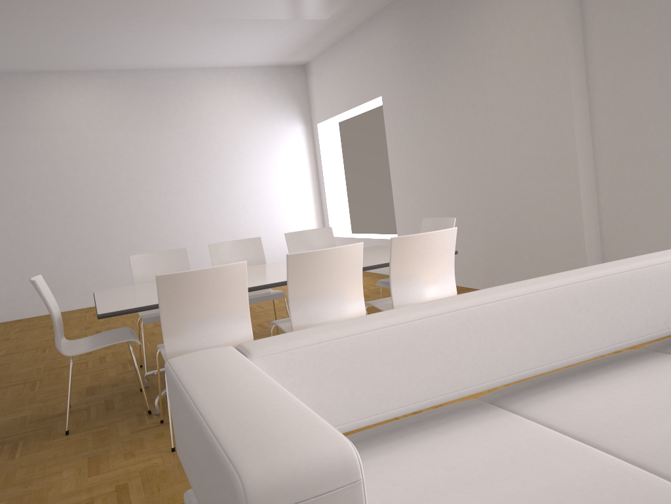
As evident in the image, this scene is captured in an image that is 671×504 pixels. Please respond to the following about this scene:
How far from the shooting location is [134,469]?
286 centimetres

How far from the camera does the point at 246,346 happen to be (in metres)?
1.52

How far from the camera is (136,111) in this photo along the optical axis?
894cm

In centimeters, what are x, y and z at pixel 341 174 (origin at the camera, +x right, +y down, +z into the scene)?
(10, -113, 1008)

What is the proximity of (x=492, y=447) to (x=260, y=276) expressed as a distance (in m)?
2.70

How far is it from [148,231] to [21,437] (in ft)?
19.0

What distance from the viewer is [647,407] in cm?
160

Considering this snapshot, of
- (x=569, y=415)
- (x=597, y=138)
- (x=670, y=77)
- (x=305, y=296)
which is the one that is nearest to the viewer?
(x=569, y=415)

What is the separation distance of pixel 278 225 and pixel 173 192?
1.81 m

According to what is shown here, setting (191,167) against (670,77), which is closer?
(670,77)

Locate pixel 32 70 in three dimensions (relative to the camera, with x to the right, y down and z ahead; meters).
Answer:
(-4.33, -2.41, 8.30)

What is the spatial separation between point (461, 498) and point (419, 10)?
6.34m

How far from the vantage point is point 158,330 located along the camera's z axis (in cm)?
630

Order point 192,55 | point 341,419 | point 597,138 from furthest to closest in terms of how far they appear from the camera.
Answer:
1. point 192,55
2. point 597,138
3. point 341,419

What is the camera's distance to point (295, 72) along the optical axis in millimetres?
9957

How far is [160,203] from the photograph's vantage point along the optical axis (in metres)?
9.11

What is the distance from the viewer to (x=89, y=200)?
8702mm

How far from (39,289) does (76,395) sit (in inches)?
46.9

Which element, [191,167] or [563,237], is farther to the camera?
[191,167]

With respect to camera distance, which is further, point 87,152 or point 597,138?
point 87,152

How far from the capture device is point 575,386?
6.01ft

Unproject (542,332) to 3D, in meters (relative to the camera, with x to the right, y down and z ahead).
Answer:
(0.63, 0.28, 1.77)

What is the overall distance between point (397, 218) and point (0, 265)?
5641 mm
